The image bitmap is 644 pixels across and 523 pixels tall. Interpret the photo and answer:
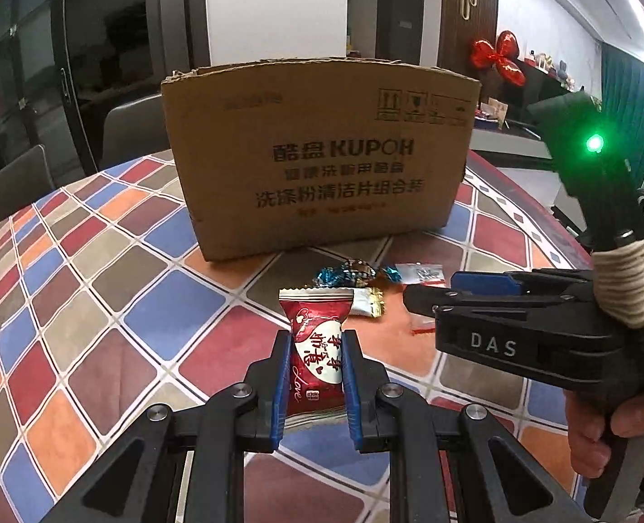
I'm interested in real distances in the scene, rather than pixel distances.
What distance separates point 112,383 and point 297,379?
0.147 m

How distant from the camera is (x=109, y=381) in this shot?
0.466 ft

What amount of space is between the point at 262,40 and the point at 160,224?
1.057 meters

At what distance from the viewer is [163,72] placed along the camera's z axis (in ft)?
3.232

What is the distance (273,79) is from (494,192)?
1.104 feet

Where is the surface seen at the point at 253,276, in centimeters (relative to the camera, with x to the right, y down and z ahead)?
(-5.5, 1.2, 21.8)

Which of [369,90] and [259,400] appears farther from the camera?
[369,90]

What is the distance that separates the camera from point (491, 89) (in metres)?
1.804

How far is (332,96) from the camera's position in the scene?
151 millimetres

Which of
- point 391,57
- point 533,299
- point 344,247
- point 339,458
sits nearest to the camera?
point 533,299

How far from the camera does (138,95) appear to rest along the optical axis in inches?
82.83

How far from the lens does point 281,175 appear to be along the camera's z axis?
0.183 metres

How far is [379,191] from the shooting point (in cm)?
21.1

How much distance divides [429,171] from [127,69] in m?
3.648

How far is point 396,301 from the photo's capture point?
201mm

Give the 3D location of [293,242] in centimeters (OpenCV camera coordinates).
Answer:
(-2.3, -1.6, 22.8)

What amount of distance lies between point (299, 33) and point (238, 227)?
1.156m

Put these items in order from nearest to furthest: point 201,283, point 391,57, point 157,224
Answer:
point 201,283
point 157,224
point 391,57

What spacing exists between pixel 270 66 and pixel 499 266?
0.251 m

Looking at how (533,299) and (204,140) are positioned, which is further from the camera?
(204,140)

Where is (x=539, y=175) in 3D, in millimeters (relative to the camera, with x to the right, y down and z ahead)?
(2355, -942, 2222)

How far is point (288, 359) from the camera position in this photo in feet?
0.332

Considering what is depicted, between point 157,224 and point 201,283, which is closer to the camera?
point 201,283
